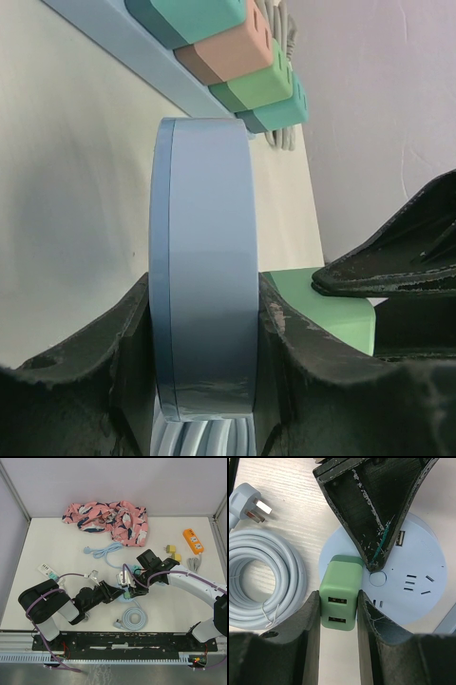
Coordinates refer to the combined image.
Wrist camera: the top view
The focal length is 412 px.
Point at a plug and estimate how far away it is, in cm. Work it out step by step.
Position in the image: (331, 309)
Edge pixels: (277, 270), (375, 333)
Apparent size = √((375 - 277)² + (333 - 270)²) = 117 px
Real size ≈ 4.5 cm
Depth = focal length · real size / apparent size = 412 · 4.5 / 117 = 15.8 cm
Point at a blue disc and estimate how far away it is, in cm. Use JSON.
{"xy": [203, 265], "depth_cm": 10.4}
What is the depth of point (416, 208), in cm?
17.4
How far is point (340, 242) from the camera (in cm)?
72.7
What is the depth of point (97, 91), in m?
0.208
